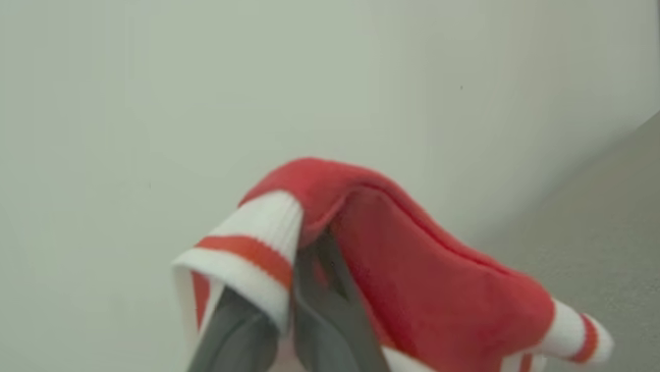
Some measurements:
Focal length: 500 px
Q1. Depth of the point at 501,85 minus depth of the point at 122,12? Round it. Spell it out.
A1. forty-six centimetres

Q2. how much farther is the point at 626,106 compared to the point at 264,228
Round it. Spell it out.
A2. one hundred twenty-three centimetres

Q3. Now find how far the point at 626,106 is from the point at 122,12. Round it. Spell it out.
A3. one hundred twenty-eight centimetres

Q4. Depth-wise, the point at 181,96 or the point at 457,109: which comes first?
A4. the point at 181,96

